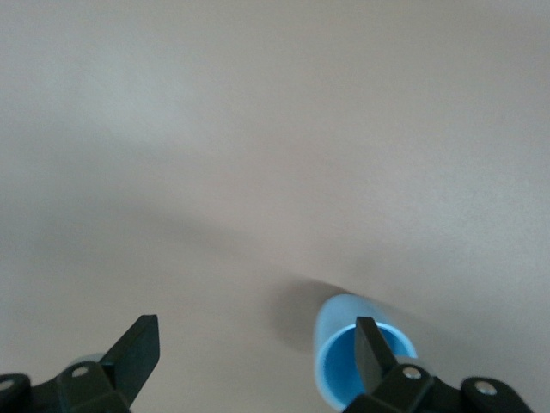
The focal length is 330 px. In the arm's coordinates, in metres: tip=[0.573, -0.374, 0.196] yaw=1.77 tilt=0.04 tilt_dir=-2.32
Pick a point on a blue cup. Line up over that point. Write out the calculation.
Blue cup: at (339, 383)
Where the gripper would land: (272, 259)
Offset right in the picture ~ 0.057 m
Offset up in the picture ~ -0.088 m
Picture right, in the arm's axes = (cos(yaw), sin(yaw)) = (cos(1.77), sin(1.77)) = (-0.198, 0.980)
Picture up, in the arm's axes = (-sin(yaw), cos(yaw)) = (-0.980, -0.198)
Move = offset right * picture right + offset up * picture up = 0.057 * (-0.198, 0.980) + (-0.088) * (-0.980, -0.198) = (0.075, 0.073) m
Target = tip + move = (0.573, -0.374) + (0.075, 0.073) = (0.648, -0.301) m
Distance to move = sqrt(0.075**2 + 0.073**2) = 0.105 m
Lined up already (within 0.02 m)? 0.105 >= 0.02, so no
